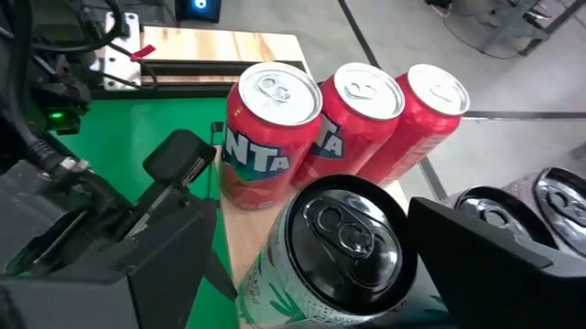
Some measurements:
Input: Could you tell me the side and height adjustment to line the gripper up with the silver-topped can near (273, 120) in cm? A rough figure will do. Write numbers in words.
Output: Left two centimetres, up two centimetres.
Input: distance left right from fingers to the silver-and-red beverage can near (436, 94) in cm? A rough figure will do. Write numbers in words.
Output: Right ten centimetres.
Input: quick one: wrist camera frame, up or down for the fingers to point at the silver-and-red beverage can near (436, 94)
Output: Up.
